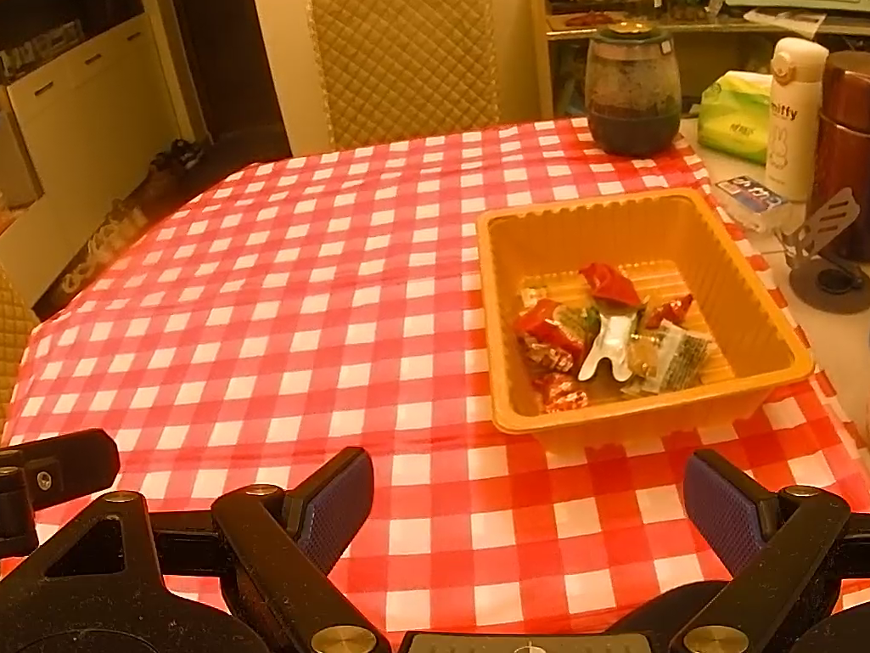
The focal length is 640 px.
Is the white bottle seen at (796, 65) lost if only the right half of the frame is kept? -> no
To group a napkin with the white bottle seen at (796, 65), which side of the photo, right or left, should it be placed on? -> right
